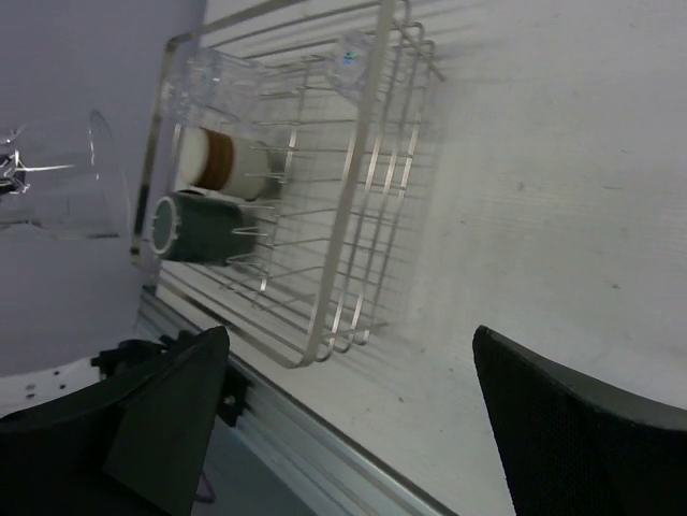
Please compare the spot at (630, 299) and the spot at (60, 479) and say which is nearer to the camera.
a. the spot at (630, 299)
b. the spot at (60, 479)

b

Estimate the distance from the camera to the spot at (402, 130).
a. 23.8 centimetres
b. 37.2 centimetres

b

How far into the scene is the spot at (220, 44), counting from the camera?
a. 134.6 centimetres
b. 66.6 centimetres
c. 33.0 centimetres

b

Tell me by how much the spot at (139, 31) is farther from the camera than the spot at (319, 467).
a. 13.0 centimetres
b. 46.2 centimetres
c. 87.1 centimetres
d. 24.5 centimetres

d

Camera-to-spot at (286, 72) range?
a. 9.2 centimetres
b. 30.1 centimetres
c. 16.6 centimetres
d. 54.5 centimetres

d

